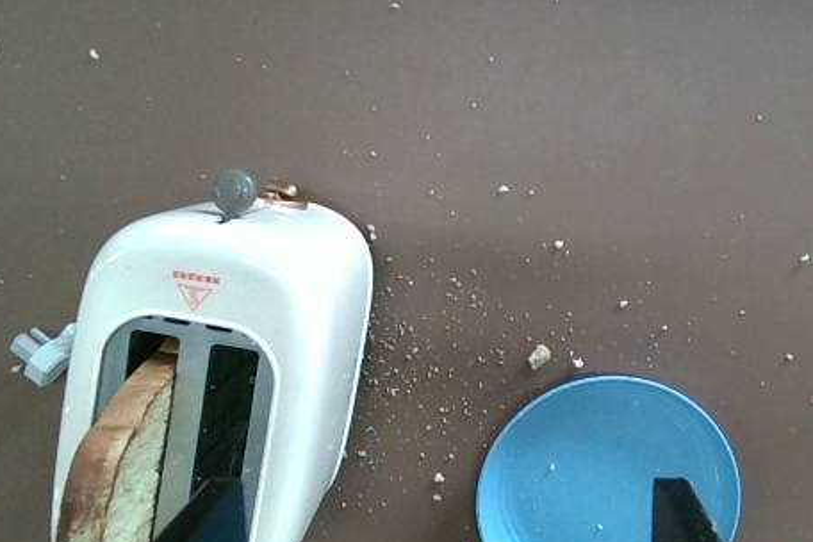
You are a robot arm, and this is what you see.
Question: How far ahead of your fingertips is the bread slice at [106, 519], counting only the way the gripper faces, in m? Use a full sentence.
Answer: In the gripper's forward direction, the gap from the tips to the bread slice at [106, 519] measures 0.126m.

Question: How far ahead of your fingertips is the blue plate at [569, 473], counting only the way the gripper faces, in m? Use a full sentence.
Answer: In the gripper's forward direction, the gap from the tips to the blue plate at [569, 473] measures 0.351m.

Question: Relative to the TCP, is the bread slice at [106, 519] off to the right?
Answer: no

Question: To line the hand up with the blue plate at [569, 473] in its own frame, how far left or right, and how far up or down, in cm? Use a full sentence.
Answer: In the tool frame, pointing the fingers straight at the blue plate at [569, 473] calls for a shift of 6.7cm to the right and 15.3cm down.

